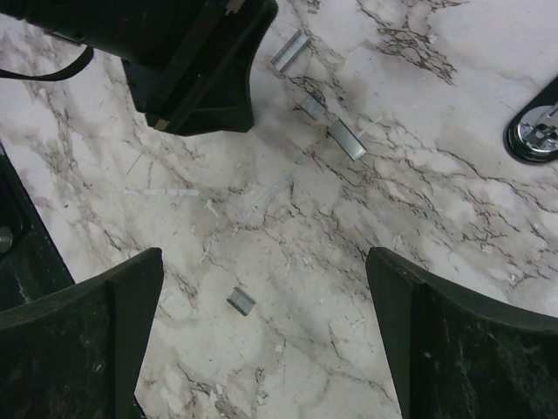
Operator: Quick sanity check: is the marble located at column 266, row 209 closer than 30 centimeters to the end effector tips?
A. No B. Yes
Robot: B
